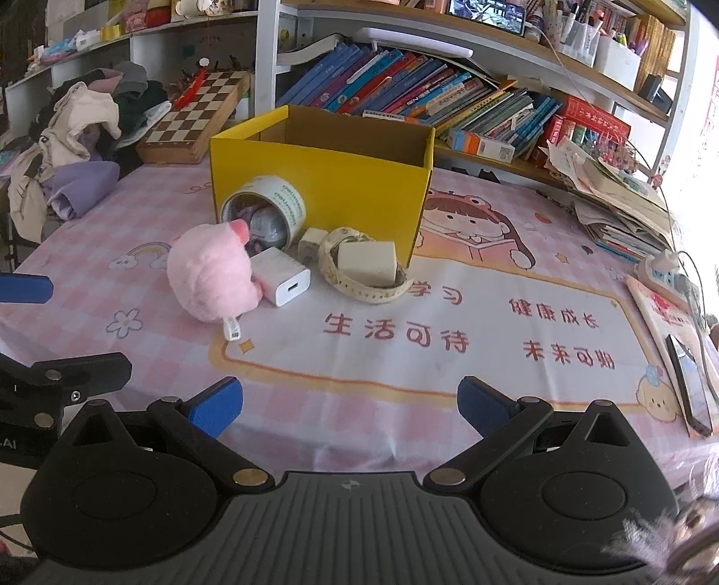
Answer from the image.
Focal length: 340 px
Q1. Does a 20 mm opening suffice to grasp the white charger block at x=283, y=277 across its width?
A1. no

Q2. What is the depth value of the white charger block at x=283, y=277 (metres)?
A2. Estimated at 0.296 m.

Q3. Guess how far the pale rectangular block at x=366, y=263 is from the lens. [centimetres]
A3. Around 30.6 cm.

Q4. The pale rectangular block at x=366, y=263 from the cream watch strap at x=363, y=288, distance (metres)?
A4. Roughly 0.023 m in a straight line.

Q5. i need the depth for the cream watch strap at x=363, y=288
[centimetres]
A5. The camera is 30.6 cm from the cream watch strap at x=363, y=288.

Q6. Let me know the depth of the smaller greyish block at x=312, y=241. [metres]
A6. Roughly 0.343 m.

